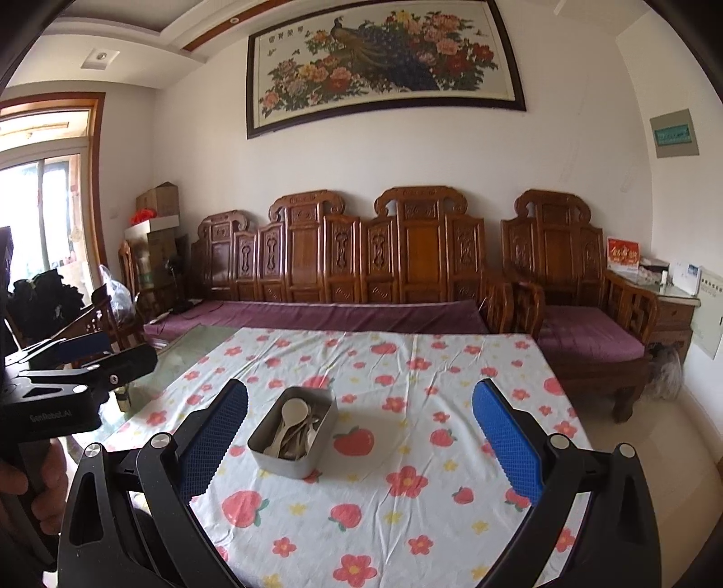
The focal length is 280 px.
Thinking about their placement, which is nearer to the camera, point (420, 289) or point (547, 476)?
point (547, 476)

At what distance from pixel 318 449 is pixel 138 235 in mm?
2140

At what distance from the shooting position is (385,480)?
0.401 metres

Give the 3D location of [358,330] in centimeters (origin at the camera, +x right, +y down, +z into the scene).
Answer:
(-0.9, 11.4, 122.7)

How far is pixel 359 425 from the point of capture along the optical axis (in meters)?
0.538

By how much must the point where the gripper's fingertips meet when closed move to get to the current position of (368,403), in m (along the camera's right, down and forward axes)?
(0.019, 0.187, 0.476)

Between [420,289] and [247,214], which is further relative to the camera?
[247,214]

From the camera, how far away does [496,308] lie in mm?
1042

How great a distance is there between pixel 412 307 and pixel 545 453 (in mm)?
1377

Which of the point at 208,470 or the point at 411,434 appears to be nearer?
the point at 208,470

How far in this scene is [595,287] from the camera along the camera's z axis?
46.58 inches

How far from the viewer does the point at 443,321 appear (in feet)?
4.036

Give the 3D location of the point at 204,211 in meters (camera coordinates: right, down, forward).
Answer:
(-1.222, -0.733, 1.850)

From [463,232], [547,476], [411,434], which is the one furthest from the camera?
[463,232]

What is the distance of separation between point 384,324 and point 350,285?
1.394ft

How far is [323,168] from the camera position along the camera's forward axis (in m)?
1.545

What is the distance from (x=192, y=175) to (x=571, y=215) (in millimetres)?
2682

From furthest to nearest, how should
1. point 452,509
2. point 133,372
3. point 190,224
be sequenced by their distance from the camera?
point 190,224, point 452,509, point 133,372

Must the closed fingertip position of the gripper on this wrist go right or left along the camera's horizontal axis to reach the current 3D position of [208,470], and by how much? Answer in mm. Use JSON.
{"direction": "left", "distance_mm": 55}

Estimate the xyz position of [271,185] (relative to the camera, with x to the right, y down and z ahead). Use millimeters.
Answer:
(-583, -791, 1657)

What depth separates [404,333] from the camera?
46.04 inches

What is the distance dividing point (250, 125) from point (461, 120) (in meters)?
1.377

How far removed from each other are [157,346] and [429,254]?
1.782 metres

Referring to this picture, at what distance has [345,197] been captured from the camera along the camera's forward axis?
1576 millimetres

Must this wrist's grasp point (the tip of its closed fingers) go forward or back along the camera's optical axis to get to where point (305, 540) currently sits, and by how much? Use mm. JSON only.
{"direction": "forward", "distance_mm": 163}

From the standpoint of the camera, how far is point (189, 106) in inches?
62.27

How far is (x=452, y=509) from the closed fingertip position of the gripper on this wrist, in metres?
0.367
